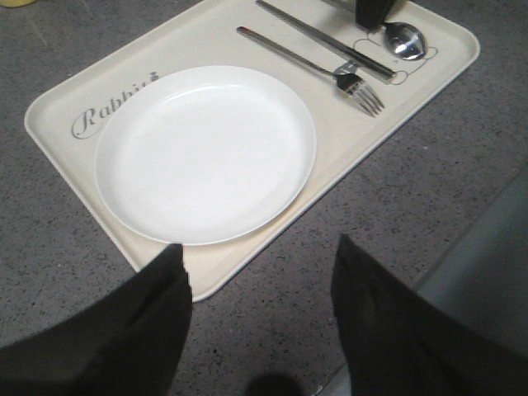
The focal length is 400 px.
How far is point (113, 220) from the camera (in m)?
0.323
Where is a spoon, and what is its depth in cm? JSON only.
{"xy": [406, 40], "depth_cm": 40.5}
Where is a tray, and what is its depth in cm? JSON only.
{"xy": [67, 117], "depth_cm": 39.0}
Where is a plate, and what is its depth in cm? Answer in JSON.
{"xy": [206, 154], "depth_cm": 35.2}
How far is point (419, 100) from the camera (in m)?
0.372
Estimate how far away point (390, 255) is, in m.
0.297
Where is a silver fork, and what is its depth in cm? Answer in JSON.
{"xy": [349, 82], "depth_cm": 37.0}
